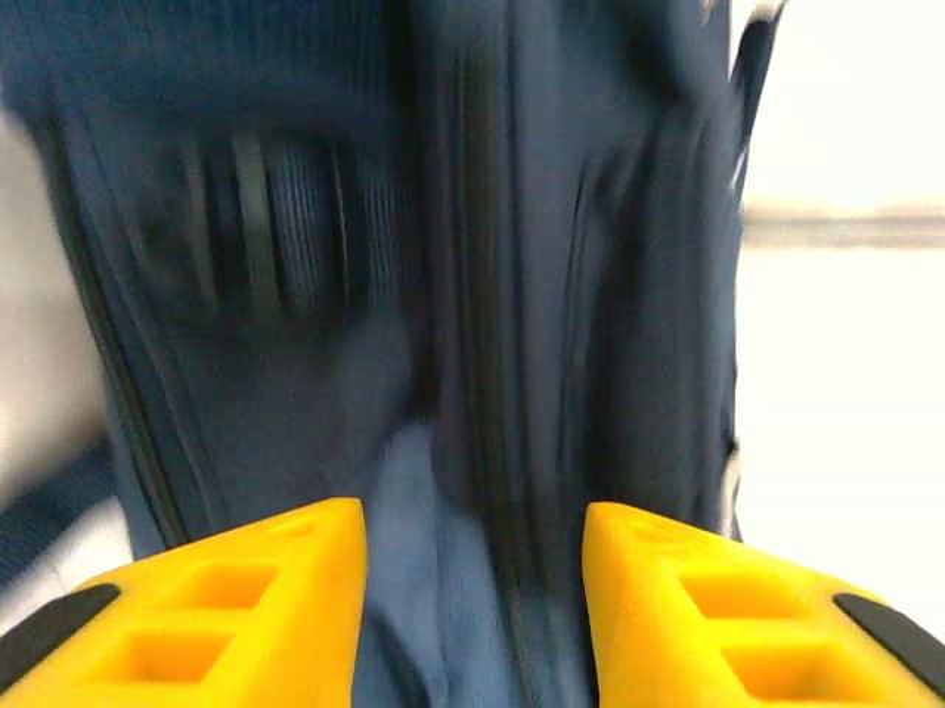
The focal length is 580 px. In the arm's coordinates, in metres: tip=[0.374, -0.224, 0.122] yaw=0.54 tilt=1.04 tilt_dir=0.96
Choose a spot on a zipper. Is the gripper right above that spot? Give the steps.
Zipper: at (133, 421)
Going straight down, the gripper lands at: (243, 457)
Error right in the picture ≈ -0.014 m
Error up in the picture ≈ 0.008 m
Picture right, in the arm's axes = (cos(yaw), sin(yaw)) = (cos(0.54), sin(0.54)) = (0.858, 0.514)
Picture up, in the arm's axes = (-sin(yaw), cos(yaw)) = (-0.514, 0.858)
Move = error right × picture right + error up × picture up = -0.014 × (0.858, 0.514) + 0.008 × (-0.514, 0.858) = (-0.016, 0.000) m
Target = tip + move = (0.374, -0.224) + (-0.016, 0.000) = (0.358, -0.224) m
Length of the move = √((-0.016)² + 0.000²) = 0.016 m
Lined up (within 0.02 m)? 0.016 < 0.02, so yes
